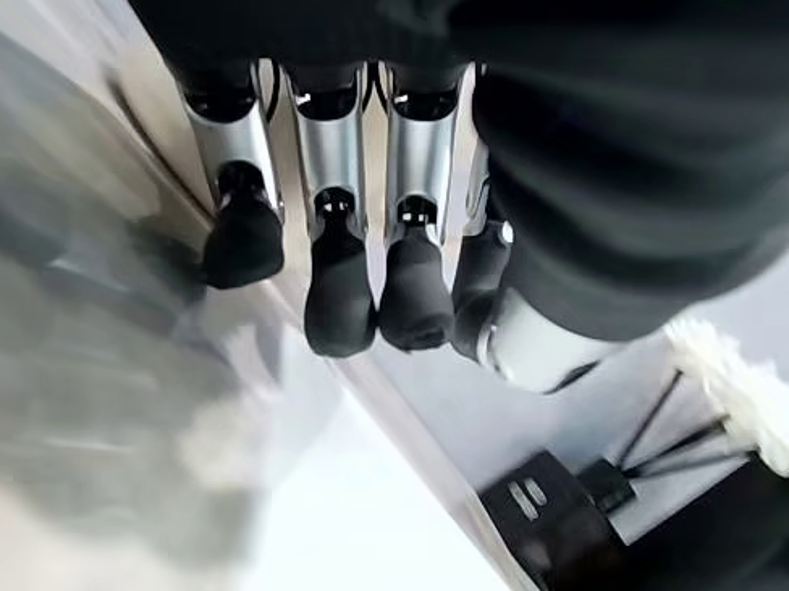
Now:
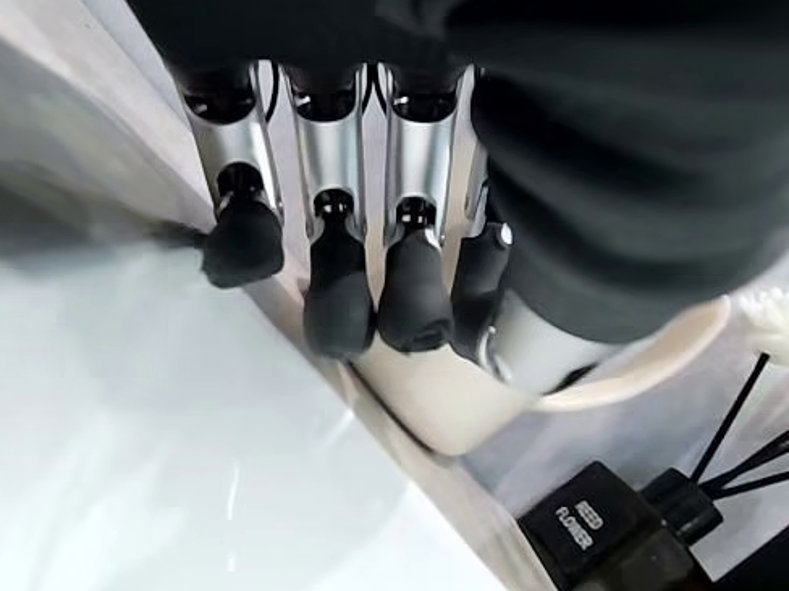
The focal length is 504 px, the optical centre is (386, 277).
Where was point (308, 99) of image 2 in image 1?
on the gripper
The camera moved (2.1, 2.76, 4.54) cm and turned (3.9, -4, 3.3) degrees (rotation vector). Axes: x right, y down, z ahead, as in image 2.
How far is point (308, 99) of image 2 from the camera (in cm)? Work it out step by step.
Match in image 1: it moves with the camera, so can't triangulate
Depth ≈ 11.6 cm
